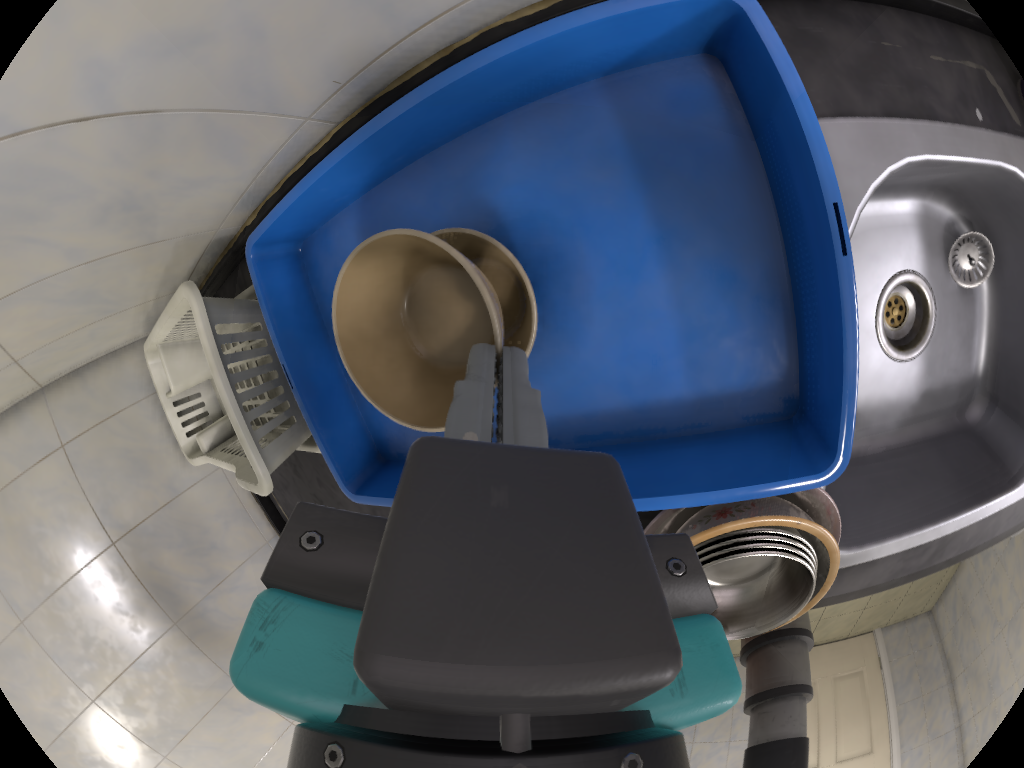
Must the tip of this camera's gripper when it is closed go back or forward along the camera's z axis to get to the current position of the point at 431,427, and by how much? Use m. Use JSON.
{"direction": "forward", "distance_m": 0.028}

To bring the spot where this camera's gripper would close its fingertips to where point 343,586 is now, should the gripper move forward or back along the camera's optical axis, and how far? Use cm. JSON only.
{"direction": "back", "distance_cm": 12.2}

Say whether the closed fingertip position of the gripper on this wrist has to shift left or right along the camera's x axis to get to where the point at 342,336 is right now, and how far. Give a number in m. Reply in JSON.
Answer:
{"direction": "left", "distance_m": 0.096}

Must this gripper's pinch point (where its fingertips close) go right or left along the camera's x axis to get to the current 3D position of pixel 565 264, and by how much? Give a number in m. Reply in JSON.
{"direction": "right", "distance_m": 0.045}

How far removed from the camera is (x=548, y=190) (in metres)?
0.225

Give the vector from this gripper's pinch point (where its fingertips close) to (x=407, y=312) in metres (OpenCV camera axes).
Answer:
(-0.062, -0.037, 0.059)

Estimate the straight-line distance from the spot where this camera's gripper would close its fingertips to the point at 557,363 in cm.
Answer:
11.5

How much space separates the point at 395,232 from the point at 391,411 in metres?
0.104

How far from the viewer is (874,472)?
0.275 meters

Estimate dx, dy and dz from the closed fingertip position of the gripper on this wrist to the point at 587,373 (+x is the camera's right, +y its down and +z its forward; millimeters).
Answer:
(64, 3, 100)

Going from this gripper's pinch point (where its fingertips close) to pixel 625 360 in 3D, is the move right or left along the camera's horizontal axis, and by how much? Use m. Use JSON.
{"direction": "right", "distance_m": 0.090}

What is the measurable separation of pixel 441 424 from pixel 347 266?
10.2cm

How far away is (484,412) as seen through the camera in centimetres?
11.5

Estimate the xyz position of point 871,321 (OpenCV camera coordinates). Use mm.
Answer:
(426, -74, 268)

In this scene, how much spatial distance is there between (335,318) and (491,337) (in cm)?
9.5

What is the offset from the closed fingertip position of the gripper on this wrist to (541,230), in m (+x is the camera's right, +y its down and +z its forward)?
(0.028, -0.098, 0.070)

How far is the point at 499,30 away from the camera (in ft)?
0.522

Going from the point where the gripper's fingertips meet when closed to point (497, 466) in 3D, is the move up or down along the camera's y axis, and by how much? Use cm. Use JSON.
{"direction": "down", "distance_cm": 2.1}

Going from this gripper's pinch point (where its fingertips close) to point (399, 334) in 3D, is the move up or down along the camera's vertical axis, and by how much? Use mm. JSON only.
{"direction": "up", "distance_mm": 22}

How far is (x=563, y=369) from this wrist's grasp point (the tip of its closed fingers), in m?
0.116
